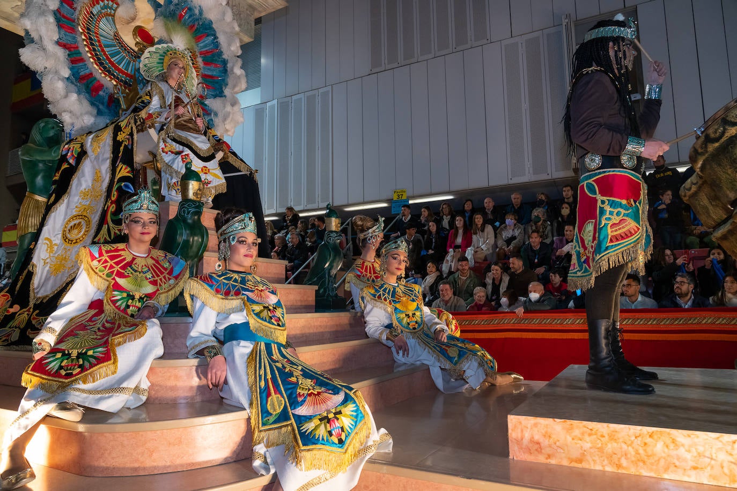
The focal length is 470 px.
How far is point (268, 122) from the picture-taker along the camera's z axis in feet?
37.4

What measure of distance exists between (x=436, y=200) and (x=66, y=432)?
8.05 metres

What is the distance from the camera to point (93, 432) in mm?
1752

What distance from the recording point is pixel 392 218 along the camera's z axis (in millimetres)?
9766

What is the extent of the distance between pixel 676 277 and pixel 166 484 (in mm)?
4506

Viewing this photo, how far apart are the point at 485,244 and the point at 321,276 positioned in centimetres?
380

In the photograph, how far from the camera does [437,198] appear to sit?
30.0 feet

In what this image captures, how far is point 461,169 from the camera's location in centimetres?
870

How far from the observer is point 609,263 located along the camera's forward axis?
211 cm

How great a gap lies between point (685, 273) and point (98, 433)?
468cm

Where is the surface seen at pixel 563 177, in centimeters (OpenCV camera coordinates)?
(322, -113, 778)

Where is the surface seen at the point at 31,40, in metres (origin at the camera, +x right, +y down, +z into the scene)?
(-2.81, -1.71, 3.93)

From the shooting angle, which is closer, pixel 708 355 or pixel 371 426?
pixel 371 426

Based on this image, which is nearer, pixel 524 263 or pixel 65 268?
pixel 65 268

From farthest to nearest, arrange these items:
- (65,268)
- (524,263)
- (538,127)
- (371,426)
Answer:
(538,127), (524,263), (65,268), (371,426)

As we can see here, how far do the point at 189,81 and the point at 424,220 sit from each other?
459 cm

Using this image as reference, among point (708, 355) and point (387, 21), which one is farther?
point (387, 21)

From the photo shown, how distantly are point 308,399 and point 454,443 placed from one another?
730 millimetres

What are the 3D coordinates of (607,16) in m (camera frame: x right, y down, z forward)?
(3.86, -3.71, 7.61)

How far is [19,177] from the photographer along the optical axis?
1316 cm

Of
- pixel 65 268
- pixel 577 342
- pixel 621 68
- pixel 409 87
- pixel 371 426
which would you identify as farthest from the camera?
pixel 409 87

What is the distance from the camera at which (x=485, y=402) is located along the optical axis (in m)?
3.00

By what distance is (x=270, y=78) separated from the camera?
1148 cm
